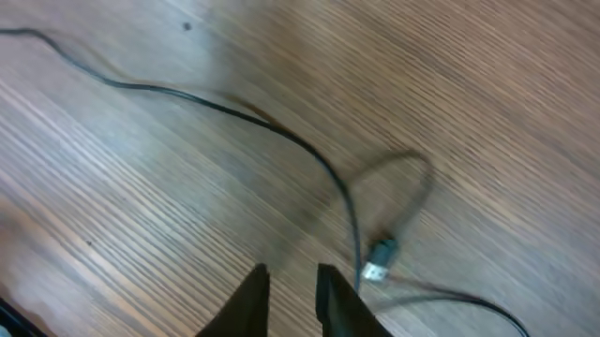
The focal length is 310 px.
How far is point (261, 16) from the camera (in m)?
0.20
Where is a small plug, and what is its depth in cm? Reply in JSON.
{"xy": [384, 249], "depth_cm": 20.5}
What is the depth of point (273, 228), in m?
0.22
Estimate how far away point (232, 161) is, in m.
0.22
